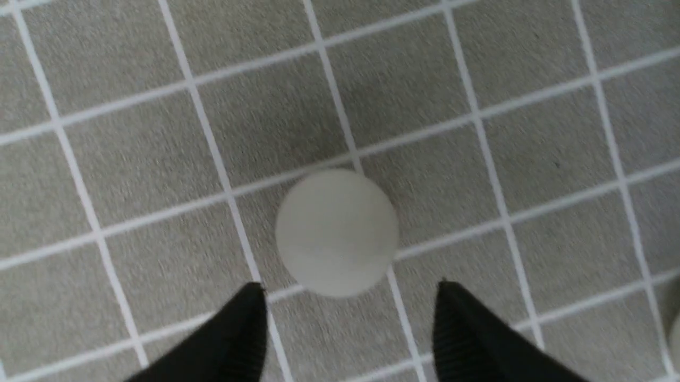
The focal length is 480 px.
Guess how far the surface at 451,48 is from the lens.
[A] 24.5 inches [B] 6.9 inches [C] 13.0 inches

B

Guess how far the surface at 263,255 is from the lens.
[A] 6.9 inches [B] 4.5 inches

A

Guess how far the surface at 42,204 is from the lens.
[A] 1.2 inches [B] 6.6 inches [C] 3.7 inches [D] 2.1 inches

B

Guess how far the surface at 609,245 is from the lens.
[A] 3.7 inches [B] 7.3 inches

B

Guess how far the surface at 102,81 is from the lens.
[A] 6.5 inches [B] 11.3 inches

A

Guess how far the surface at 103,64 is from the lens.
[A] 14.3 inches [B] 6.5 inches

B

